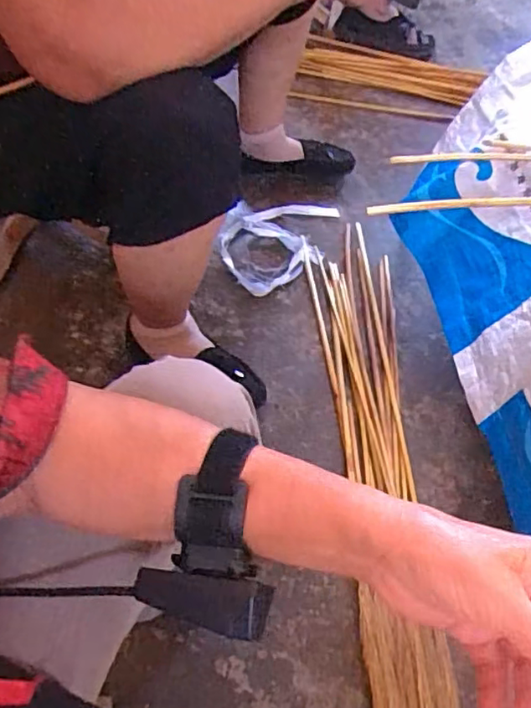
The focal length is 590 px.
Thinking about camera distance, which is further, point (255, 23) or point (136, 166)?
point (136, 166)

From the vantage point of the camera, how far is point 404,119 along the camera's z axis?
48.87 inches

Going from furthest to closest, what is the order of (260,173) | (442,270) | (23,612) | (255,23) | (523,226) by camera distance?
1. (260,173)
2. (442,270)
3. (523,226)
4. (255,23)
5. (23,612)

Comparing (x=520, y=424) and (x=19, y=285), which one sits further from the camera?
(x=19, y=285)

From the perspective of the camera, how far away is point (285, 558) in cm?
31.4

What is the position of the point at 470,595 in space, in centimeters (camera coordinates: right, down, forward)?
(9.5, 11.2, 26.5)

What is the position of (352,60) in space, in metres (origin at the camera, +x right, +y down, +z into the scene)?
(0.201, -0.666, 1.333)

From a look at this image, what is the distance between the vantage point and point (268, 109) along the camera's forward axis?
3.483ft

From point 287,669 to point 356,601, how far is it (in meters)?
0.108

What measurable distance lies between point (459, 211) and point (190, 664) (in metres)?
0.645

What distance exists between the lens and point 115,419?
331mm

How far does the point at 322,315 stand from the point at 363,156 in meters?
0.427

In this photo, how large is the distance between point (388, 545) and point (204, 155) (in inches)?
18.07

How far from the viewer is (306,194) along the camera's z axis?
3.800 ft

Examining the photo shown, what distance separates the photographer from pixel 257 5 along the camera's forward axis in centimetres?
53.2

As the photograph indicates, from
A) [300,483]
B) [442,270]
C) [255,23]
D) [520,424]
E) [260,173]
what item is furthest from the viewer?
[260,173]

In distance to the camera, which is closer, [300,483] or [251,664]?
[300,483]

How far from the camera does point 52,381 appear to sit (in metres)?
0.330

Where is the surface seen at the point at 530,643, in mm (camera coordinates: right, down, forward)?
(119, 129, 252)

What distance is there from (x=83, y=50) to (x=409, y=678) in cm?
68.2

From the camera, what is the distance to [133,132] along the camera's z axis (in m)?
0.614

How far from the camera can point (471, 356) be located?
72.3 cm

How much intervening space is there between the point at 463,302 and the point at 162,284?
1.295 feet
